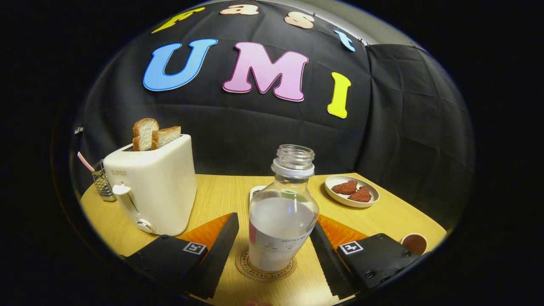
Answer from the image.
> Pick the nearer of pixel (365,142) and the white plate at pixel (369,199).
white plate at pixel (369,199)
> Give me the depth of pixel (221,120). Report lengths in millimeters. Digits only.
469
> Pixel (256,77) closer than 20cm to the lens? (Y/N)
N
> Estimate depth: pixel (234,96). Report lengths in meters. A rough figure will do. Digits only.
0.46
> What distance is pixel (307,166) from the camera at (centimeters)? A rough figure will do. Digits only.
10
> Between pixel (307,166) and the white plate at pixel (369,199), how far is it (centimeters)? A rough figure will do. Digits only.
39
